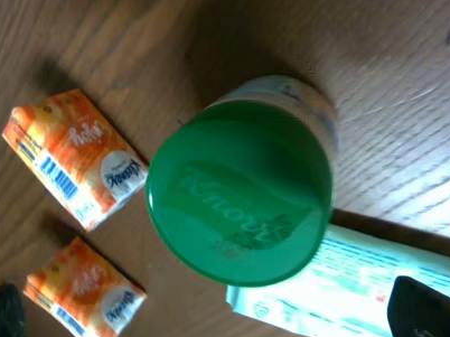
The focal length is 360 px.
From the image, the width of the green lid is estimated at 6.7 cm.
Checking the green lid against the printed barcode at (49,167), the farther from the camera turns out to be the printed barcode.
